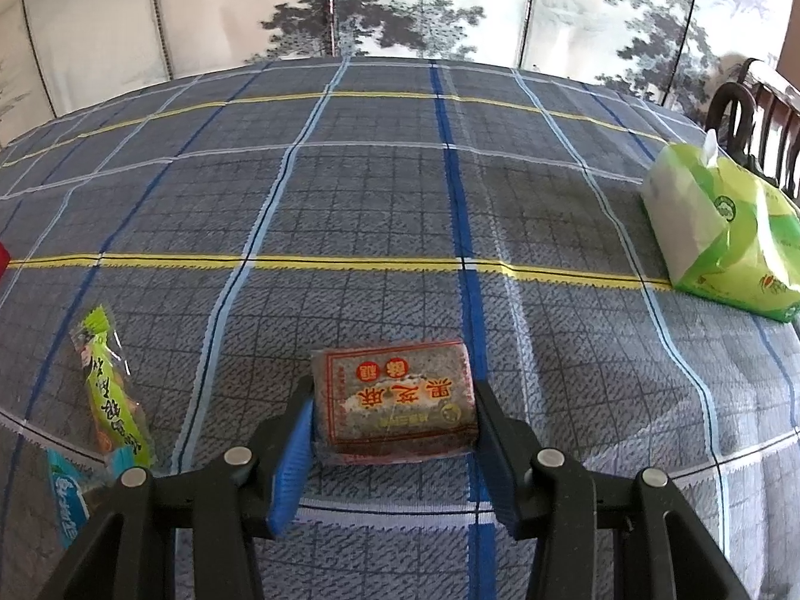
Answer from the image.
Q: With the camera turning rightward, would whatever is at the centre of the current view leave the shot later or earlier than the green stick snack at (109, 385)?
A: Later.
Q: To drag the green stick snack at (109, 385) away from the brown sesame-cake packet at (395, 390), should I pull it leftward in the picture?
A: Yes.
